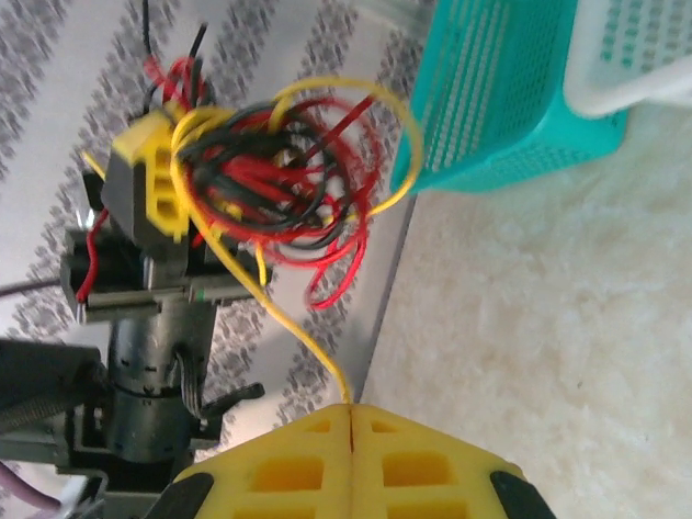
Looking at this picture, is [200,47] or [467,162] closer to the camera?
[467,162]

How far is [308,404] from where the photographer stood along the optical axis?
72.3cm

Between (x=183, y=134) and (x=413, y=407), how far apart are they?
452 mm

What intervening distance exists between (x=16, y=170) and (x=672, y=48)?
738mm

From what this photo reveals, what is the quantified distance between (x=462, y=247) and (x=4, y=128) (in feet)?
2.089

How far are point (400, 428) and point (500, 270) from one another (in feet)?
1.317

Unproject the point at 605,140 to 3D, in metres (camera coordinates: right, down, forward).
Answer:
(0.206, -0.094, 0.340)

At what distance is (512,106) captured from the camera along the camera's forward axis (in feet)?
1.671

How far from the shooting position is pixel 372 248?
2.502ft

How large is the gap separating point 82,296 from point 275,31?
0.653 m

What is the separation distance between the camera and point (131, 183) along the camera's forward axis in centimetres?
19.1

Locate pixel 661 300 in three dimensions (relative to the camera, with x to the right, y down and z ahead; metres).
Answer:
(0.209, 0.027, 0.283)

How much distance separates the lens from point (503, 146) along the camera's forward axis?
319mm

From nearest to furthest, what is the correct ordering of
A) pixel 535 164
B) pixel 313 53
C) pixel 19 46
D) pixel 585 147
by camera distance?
1. pixel 585 147
2. pixel 535 164
3. pixel 19 46
4. pixel 313 53

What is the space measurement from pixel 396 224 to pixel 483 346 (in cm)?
37.4

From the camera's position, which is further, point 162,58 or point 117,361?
point 162,58

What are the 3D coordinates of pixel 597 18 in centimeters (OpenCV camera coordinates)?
(16.1, -15.4, 27.4)

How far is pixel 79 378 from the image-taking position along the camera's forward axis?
0.787 feet

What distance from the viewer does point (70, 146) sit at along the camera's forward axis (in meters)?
0.615

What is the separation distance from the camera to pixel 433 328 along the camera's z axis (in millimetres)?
537

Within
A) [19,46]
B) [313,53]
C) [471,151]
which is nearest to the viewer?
[471,151]

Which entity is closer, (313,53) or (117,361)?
(117,361)

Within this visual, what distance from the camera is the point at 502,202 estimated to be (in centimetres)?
48.1
